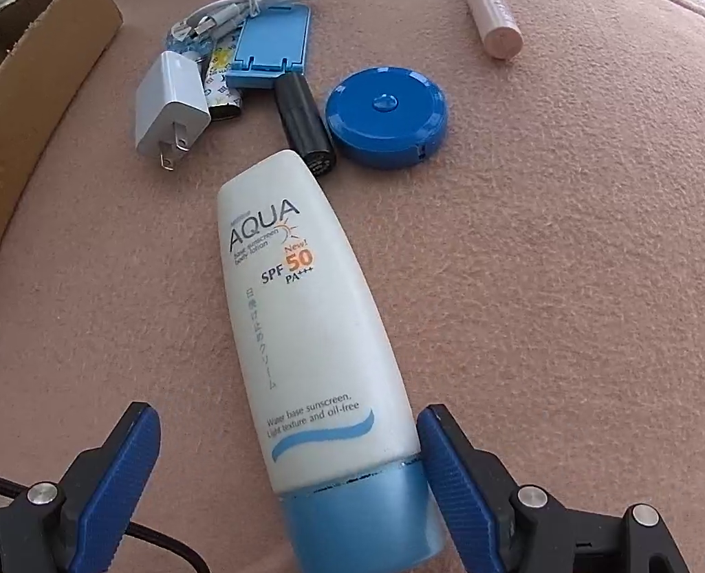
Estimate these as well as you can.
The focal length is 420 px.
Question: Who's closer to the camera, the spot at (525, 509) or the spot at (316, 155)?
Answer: Should be the spot at (525, 509).

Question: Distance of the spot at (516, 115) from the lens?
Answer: The depth is 16.6cm.

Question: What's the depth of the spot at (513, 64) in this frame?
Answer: 17.8cm.

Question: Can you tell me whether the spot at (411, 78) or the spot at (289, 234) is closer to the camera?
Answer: The spot at (289, 234), I think.

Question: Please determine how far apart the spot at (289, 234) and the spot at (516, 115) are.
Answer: That's roughly 11.6cm.

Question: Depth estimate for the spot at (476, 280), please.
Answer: The depth is 14.4cm.

